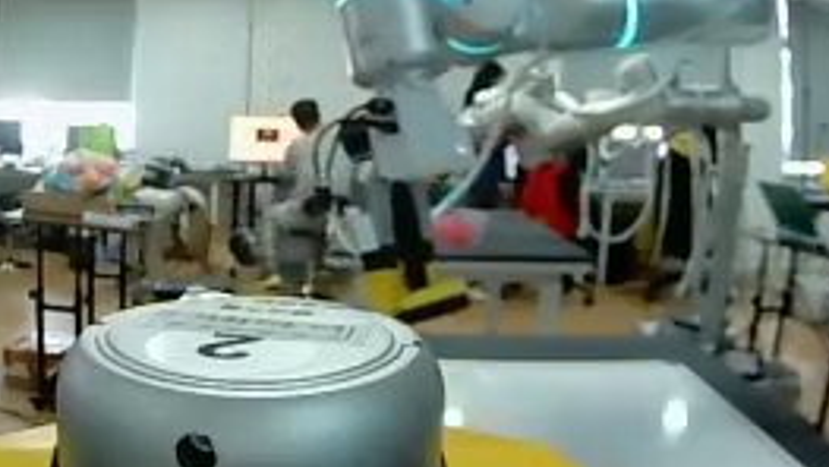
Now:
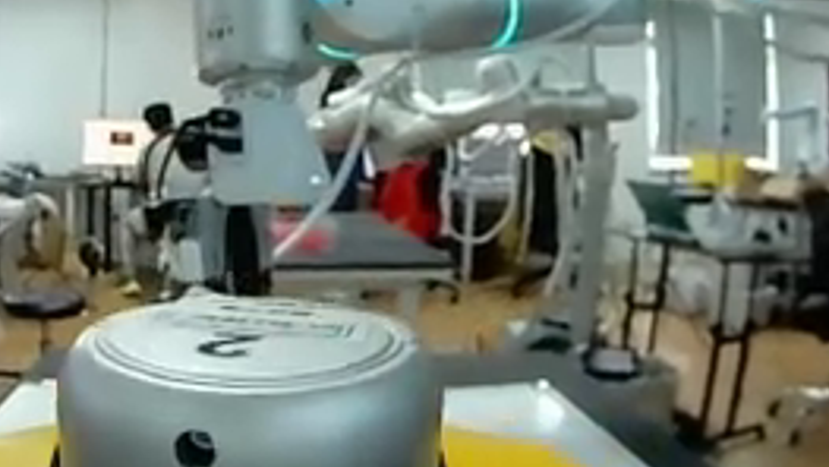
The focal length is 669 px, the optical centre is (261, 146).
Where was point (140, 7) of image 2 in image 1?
[285, 6]
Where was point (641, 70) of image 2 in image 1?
[775, 72]
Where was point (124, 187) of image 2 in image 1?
[269, 183]
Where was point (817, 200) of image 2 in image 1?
out of view
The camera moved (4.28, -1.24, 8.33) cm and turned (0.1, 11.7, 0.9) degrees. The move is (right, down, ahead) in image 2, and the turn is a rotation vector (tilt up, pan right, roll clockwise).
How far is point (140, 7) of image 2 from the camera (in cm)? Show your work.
Match in image 1: (285, 6)
Lens distortion: small
Without the rotation = (285, 6) rotated by (-0.1, -11.7, -0.9) degrees = (145, 6)
Parallax in x = 145 − 140 = 5 px, too small to triangulate
Depth ≈ 487.9 cm
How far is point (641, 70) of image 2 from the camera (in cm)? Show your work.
Match in image 1: (775, 72)
Lens distortion: too large to triangulate
Depth ≈ 456.2 cm
